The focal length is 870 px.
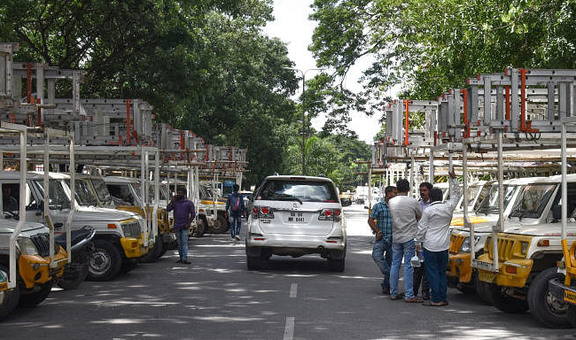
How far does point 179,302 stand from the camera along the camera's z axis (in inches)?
511

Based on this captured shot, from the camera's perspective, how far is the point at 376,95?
39.0 m

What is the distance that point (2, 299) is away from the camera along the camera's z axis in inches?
388

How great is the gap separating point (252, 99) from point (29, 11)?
2163 cm

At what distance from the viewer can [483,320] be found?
1141 centimetres

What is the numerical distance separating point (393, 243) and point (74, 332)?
535 centimetres

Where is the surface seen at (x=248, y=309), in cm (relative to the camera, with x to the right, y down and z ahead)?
(-55, 194, 1208)

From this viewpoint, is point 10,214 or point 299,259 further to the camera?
point 299,259

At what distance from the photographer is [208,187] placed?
45.2 metres

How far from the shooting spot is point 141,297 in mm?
13807

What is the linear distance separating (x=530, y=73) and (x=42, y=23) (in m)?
18.2

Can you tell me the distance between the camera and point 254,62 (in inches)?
1788

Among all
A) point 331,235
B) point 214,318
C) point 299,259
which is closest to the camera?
point 214,318

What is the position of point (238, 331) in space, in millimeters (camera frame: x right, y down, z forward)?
(-575, 1894, 10178)

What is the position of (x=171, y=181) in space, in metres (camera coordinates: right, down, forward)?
(-4.47, 0.43, 33.61)

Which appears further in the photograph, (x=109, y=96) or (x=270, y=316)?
(x=109, y=96)

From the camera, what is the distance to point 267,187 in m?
17.5

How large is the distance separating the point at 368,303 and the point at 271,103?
120 ft

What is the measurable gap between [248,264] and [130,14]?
10.9 metres

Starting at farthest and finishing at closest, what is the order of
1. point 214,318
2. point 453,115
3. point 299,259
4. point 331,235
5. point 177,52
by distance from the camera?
point 177,52, point 299,259, point 331,235, point 453,115, point 214,318

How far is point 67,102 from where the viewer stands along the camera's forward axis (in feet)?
42.8

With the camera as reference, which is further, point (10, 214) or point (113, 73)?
point (113, 73)

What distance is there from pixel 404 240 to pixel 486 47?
821 centimetres
